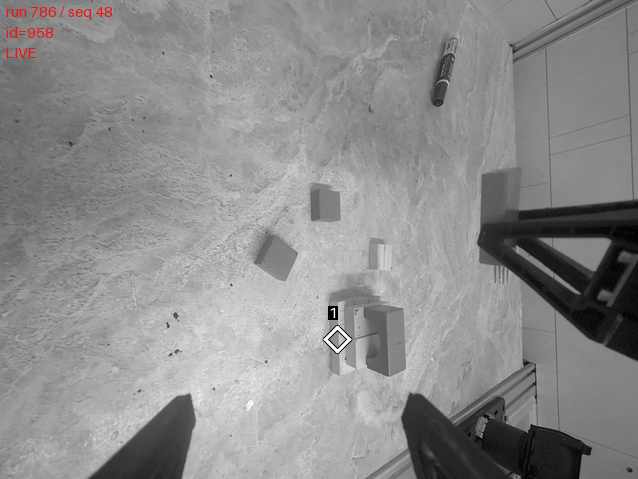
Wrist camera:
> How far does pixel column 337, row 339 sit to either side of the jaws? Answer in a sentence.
To be in line with pixel column 337, row 339, the fingertips should slide 45 millimetres to the right.
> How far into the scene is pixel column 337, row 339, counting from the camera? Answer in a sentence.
From the lens, pixel column 337, row 339 is about 291 millimetres away.
